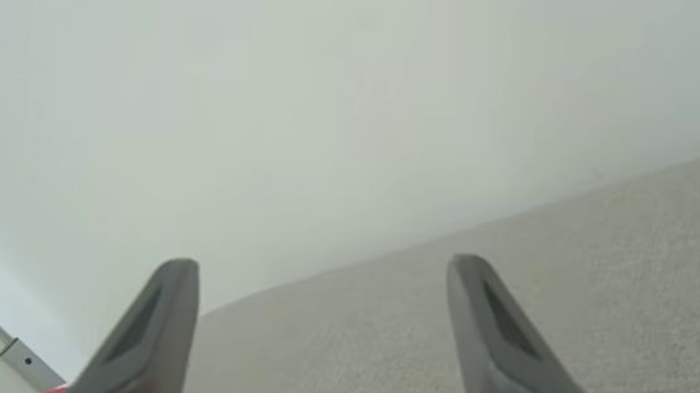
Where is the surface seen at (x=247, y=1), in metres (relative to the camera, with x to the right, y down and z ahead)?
(-0.098, -0.186, 0.618)

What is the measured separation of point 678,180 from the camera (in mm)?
360

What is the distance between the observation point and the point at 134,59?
0.716 m

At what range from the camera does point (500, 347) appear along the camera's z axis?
0.087 metres

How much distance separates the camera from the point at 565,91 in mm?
532

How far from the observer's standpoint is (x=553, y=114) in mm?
546

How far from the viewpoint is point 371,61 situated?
0.594 metres

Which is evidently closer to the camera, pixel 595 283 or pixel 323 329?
pixel 595 283

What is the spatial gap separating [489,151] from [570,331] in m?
0.313

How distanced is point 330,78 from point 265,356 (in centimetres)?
28.4

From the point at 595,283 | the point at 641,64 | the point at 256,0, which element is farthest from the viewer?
the point at 256,0

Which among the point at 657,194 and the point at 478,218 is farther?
the point at 478,218

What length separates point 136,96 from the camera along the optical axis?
0.744 meters

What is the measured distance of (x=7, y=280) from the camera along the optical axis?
1093mm

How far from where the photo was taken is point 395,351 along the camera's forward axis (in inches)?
14.43

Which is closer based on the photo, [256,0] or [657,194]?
[657,194]

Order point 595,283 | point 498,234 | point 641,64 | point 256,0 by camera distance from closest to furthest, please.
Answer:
1. point 595,283
2. point 498,234
3. point 641,64
4. point 256,0

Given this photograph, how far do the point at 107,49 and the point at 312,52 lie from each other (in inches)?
10.37

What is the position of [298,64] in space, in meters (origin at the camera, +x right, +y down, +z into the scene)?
(-0.050, -0.129, 0.628)

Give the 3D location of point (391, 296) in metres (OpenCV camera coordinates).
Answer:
(0.029, 0.070, 0.433)

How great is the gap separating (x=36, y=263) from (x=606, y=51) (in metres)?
0.931

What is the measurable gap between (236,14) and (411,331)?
0.391 metres

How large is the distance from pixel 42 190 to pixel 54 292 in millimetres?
230
